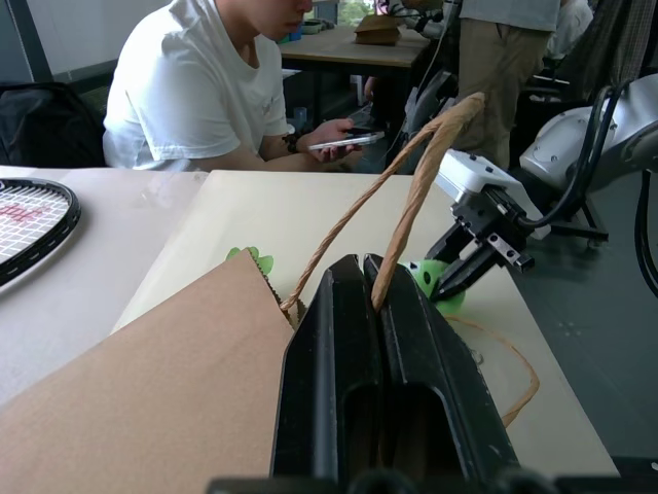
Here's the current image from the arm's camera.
the seated person near <206, 94> vs point <545, 145> closest:
point <545, 145>
range to point <168, 162>:
29.8 inches
depth reading for point <380, 312>:
2.7 inches
distance from camera to point <375, 292>:
2.8 inches
point <38, 221>–the seated person near <206, 94> distance:
14.3 inches
point <389, 445> distance from lens:
2.6 inches
